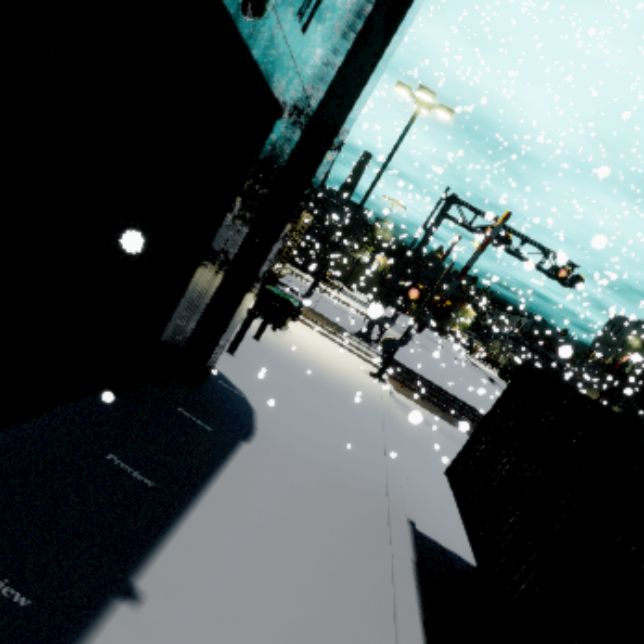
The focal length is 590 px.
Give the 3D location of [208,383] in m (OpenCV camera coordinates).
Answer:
(-2.22, 1.21, 11.07)

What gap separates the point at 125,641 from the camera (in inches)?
163

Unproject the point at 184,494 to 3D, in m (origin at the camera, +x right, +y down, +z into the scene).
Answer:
(-1.64, 2.05, 6.68)

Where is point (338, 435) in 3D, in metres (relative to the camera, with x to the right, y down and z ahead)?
(0.27, 2.52, 12.89)

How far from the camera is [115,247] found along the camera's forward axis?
601cm

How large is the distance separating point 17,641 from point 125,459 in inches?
122

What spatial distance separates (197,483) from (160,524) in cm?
130

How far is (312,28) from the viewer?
24.2 feet

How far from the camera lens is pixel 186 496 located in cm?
667

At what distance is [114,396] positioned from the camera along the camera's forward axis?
8.07 meters

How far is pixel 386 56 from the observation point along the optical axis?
9982 mm

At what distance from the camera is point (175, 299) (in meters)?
7.99

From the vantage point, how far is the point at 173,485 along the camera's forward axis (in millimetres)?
6729

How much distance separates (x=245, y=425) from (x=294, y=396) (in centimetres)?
379

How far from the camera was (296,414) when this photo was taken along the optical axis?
1246 cm

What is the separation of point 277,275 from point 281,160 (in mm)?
16612

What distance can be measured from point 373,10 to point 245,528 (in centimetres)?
776
